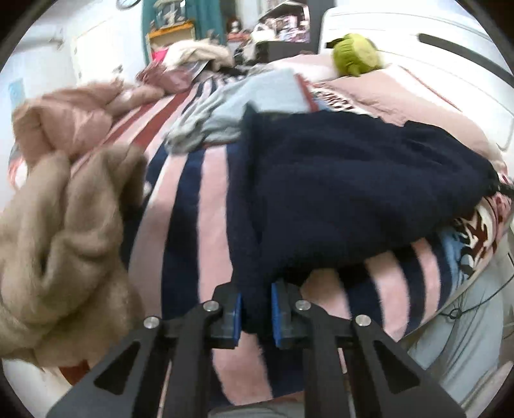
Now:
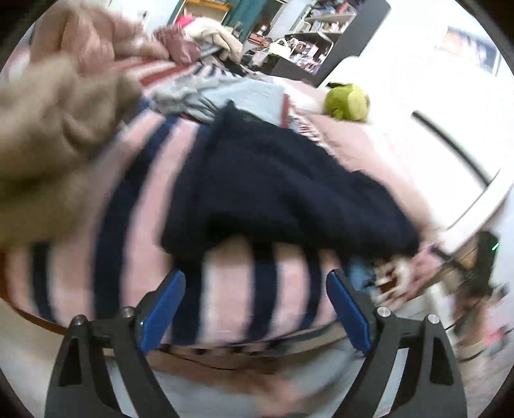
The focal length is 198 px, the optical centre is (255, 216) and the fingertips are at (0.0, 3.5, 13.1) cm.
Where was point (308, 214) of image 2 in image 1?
[390, 212]
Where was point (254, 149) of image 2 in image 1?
[297, 154]
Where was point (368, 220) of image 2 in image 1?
[448, 185]
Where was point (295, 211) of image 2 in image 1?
[375, 214]
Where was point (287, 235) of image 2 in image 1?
[374, 249]
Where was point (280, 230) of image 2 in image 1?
[366, 248]
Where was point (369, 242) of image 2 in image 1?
[455, 209]
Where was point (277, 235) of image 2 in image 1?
[363, 254]
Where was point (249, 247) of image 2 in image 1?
[336, 279]
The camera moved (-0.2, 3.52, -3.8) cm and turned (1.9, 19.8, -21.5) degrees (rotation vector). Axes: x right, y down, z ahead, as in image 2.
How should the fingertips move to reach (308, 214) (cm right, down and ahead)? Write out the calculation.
Same point in image 1: (390, 212)
Lens distortion: too large to triangulate
Depth ≈ 19.4 cm
Right of the camera = (x - centre x) · depth / focal length = (308 - 255) · 19.4 / 198 = 5.2 cm
Down from the camera = (y - centre y) · depth / focal length = (214 - 216) · 19.4 / 198 = -0.2 cm
Offset = (right, down, depth) - fingertips = (5.2, -0.2, 19.4) - (0.0, 3.5, 13.1) = (5.2, -3.7, 6.3) cm
Would the fingertips close on that exact spot? no
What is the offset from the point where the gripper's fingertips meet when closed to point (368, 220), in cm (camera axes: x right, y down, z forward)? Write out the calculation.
Same point in image 1: (448, 185)
Lens distortion: too large to triangulate
Depth ≈ 23.6 cm
Right of the camera ≈ 15.2 cm
Down from the camera ≈ 0.5 cm
Offset = (right, down, depth) - fingertips = (15.2, 0.5, 23.6) - (0.0, 3.5, 13.1) = (15.2, -3.0, 10.5) cm
Would the fingertips close on that exact spot? no
